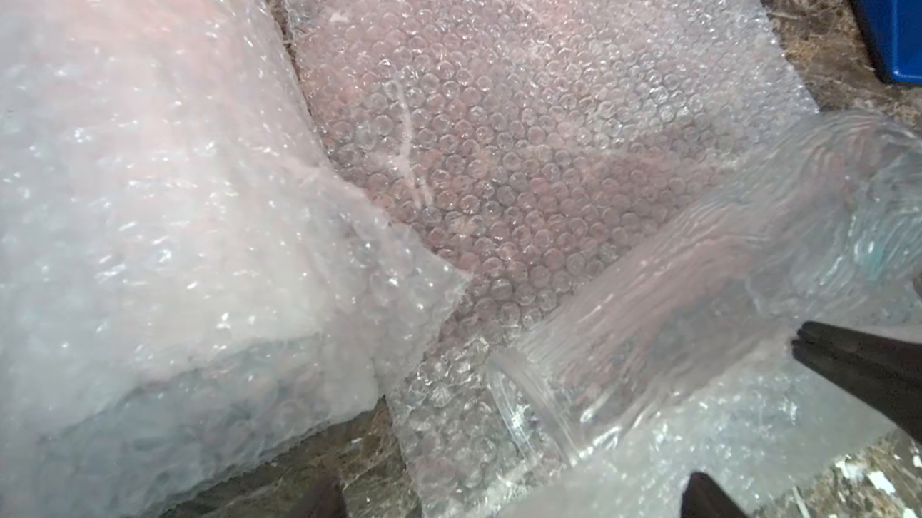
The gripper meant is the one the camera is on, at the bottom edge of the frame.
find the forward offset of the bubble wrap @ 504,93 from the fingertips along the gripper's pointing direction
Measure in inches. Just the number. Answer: 7.8
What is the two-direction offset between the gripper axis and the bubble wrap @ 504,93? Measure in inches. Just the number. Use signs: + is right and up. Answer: -0.1, 1.3
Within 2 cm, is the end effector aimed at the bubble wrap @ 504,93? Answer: no
